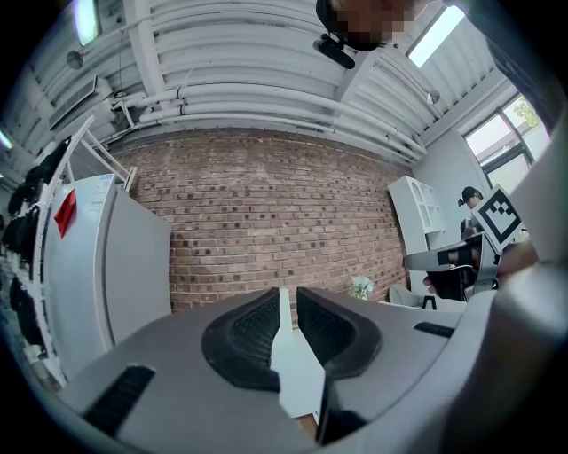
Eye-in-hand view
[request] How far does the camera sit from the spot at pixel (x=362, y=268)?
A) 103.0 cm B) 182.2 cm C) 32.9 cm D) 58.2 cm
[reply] A)
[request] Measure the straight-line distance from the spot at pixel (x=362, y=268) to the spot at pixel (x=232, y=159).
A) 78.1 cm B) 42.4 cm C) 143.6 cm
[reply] C)
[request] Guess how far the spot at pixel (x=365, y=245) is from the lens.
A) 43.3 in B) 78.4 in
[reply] A)
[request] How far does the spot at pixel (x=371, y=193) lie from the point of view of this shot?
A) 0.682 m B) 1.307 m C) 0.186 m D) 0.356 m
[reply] B)
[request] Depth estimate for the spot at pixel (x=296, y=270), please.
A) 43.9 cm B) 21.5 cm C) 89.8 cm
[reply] C)
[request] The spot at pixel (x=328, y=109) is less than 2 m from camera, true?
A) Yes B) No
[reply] A)
